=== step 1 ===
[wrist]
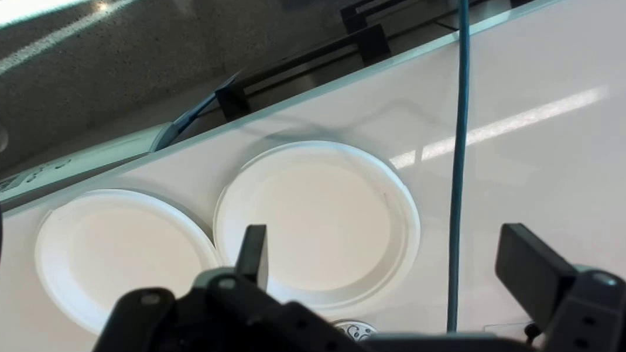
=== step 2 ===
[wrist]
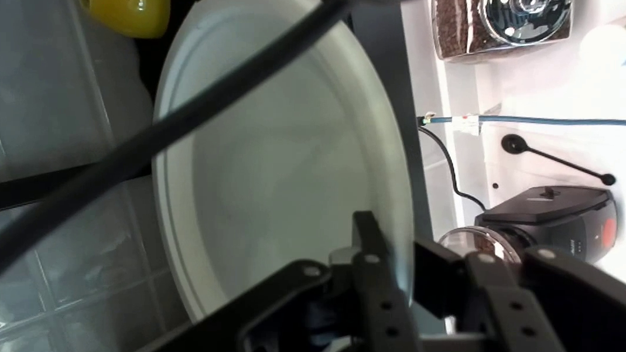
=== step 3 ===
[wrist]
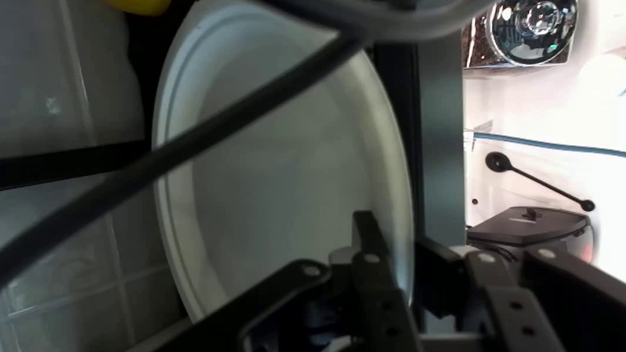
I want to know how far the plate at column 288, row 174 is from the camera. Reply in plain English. From where the picture was taken, the plate at column 288, row 174 is about 22.6 cm away.
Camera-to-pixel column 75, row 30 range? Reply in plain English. Pixel column 75, row 30 is at a depth of 42.0 cm.
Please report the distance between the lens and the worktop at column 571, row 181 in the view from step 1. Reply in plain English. In camera coordinates, the worktop at column 571, row 181 in the view from step 1 has a depth of 44.5 cm.
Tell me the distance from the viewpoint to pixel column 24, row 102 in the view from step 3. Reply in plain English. Pixel column 24, row 102 in the view from step 3 lies at roughly 39.6 cm from the camera.
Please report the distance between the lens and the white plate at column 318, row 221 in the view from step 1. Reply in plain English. In camera coordinates, the white plate at column 318, row 221 in the view from step 1 has a depth of 47.8 cm.
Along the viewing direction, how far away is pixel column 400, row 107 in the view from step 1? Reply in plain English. The camera sees pixel column 400, row 107 in the view from step 1 at a depth of 42.5 cm.
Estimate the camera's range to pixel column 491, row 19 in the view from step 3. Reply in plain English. The distance between the lens and pixel column 491, row 19 in the view from step 3 is 65.0 cm.
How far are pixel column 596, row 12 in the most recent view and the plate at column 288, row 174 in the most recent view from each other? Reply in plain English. From pixel column 596, row 12 in the most recent view to the plate at column 288, row 174 in the most recent view it is 72.0 cm.
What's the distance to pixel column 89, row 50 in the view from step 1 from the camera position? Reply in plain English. In camera coordinates, pixel column 89, row 50 in the view from step 1 has a depth of 150.7 cm.
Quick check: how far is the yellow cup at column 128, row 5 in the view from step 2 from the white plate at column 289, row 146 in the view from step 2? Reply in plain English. Going straight from the yellow cup at column 128, row 5 in the view from step 2 to the white plate at column 289, row 146 in the view from step 2 covers 27.1 cm.
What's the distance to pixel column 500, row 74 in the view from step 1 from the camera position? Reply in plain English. In camera coordinates, pixel column 500, row 74 in the view from step 1 has a depth of 40.6 cm.
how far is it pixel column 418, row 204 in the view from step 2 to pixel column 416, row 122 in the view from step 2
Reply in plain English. Measured in 3D, the distance from pixel column 418, row 204 in the view from step 2 to pixel column 416, row 122 in the view from step 2 is 5.4 cm.
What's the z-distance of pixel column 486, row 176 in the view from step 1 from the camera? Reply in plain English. Along the camera's viewing axis, pixel column 486, row 176 in the view from step 1 is 44.7 cm out.
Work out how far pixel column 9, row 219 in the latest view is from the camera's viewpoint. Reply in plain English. The range from the camera to pixel column 9, row 219 in the latest view is 39.4 cm.
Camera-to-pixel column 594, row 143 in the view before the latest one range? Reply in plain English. The distance between the camera and pixel column 594, row 143 in the view before the latest one comes out to 75.9 cm.
